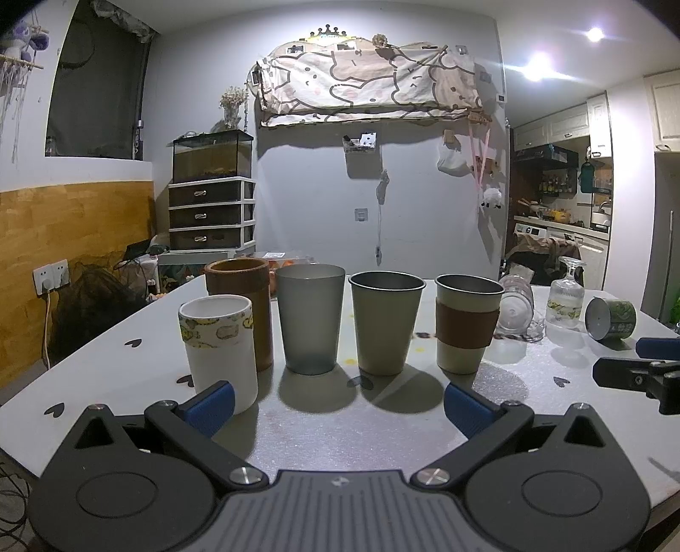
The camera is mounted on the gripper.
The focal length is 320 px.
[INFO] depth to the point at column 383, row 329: 33.1 centimetres
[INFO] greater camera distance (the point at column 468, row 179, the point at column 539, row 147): the point at column 539, row 147
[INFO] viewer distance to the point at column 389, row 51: 103.9 centimetres
